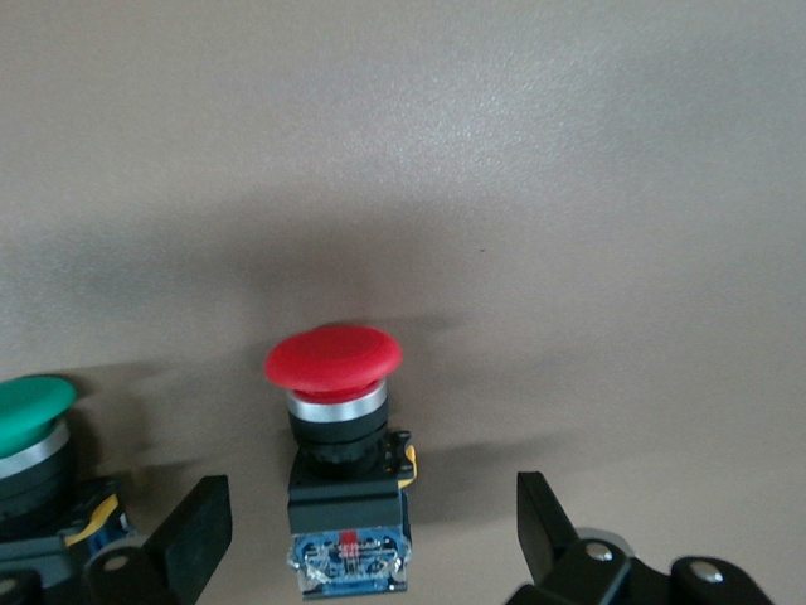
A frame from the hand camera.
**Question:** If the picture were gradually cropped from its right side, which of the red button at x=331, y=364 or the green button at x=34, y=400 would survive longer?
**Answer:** The green button.

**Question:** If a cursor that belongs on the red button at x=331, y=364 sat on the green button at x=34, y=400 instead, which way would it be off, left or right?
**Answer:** Left.

